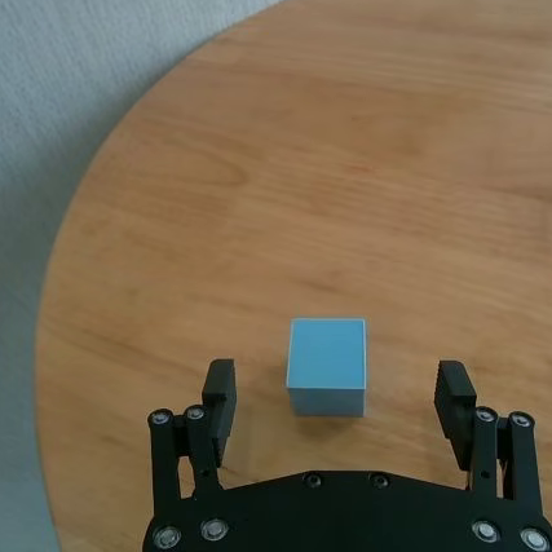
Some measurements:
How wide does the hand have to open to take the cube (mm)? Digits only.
30
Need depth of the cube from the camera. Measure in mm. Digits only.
200
